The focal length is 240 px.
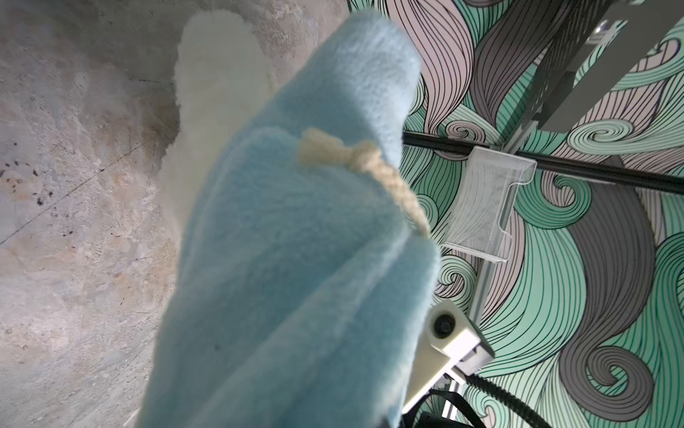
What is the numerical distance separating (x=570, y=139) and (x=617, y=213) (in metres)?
0.23

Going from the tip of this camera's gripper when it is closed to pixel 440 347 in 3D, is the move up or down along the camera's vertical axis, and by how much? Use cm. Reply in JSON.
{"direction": "down", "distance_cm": 3.9}

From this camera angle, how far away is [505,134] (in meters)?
0.66

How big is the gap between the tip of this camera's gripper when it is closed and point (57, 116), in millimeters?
223

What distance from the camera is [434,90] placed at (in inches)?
24.46

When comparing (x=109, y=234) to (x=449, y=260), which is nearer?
(x=109, y=234)

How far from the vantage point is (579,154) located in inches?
24.99

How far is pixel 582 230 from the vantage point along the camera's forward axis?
64.1 centimetres

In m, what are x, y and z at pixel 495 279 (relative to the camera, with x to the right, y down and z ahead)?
(0.447, 0.156, 0.675)

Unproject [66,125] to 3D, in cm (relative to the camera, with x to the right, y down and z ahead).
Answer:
(-18.1, -6.0, 16.0)

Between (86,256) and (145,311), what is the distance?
0.261 feet

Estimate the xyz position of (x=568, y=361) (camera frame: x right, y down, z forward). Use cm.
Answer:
(58.0, 32.8, 59.7)

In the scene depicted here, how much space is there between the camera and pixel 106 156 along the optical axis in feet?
0.60

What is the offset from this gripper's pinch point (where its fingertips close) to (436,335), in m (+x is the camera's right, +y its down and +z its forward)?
(0.079, 0.034, 0.094)

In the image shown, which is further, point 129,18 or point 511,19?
point 511,19

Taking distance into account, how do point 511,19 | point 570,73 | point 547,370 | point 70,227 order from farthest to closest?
point 547,370, point 511,19, point 570,73, point 70,227

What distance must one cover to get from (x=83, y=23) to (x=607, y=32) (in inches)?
18.42

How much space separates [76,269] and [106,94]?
0.411 ft

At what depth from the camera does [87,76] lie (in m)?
0.16

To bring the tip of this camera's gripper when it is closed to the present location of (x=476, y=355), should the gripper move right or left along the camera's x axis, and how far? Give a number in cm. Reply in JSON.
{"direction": "right", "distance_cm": 10.8}

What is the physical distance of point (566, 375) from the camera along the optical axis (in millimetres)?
594

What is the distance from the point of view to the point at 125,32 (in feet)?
0.57

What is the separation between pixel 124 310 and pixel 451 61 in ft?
2.23

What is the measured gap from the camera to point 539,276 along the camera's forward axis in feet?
2.13

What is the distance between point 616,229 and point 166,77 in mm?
975

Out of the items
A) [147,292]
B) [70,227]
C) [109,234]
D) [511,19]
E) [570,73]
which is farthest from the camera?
[511,19]

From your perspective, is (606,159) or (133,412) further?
(606,159)
